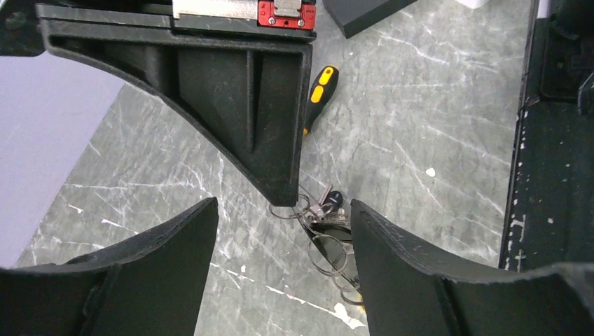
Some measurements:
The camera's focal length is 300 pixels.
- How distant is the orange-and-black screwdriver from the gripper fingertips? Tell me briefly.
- Roughly 11.5 in.
